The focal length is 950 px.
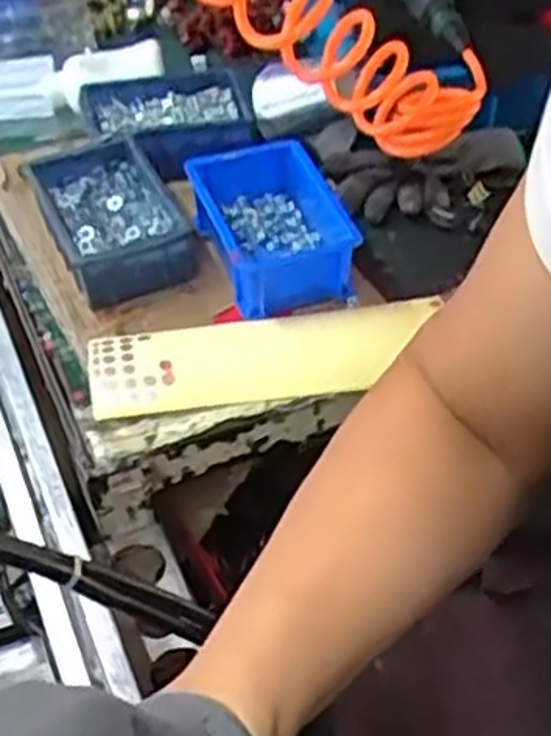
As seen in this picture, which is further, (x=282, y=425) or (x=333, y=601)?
(x=282, y=425)

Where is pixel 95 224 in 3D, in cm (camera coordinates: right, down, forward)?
(-14.2, -11.1, 78.1)

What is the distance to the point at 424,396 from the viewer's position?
1.228 ft

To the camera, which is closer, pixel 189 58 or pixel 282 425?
pixel 282 425

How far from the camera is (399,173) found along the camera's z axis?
83.7cm

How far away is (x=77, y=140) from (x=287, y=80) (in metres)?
0.211

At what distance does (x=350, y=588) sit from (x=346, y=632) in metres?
0.017

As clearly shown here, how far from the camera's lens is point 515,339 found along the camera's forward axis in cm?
34.9

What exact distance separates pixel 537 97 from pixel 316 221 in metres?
0.232

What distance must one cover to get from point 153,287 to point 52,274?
3.38 inches

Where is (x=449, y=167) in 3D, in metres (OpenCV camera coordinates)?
(0.151, -0.171, 0.846)

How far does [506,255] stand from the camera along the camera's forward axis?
0.354 meters

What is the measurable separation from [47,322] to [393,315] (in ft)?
0.866

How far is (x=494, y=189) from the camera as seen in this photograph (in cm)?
85.4

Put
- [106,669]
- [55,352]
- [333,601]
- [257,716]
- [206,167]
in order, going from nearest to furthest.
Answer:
[257,716], [333,601], [106,669], [55,352], [206,167]

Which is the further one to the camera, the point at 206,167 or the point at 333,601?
the point at 206,167

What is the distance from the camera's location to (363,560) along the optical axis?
35.1cm

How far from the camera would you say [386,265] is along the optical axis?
79.5 cm

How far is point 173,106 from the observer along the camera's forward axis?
894 mm

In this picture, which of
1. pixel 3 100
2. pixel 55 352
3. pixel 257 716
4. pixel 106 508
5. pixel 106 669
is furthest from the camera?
pixel 3 100

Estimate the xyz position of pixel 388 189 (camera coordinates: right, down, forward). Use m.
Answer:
(0.097, -0.151, 0.837)

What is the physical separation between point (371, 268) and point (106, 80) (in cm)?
30.9

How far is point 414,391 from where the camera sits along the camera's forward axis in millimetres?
379
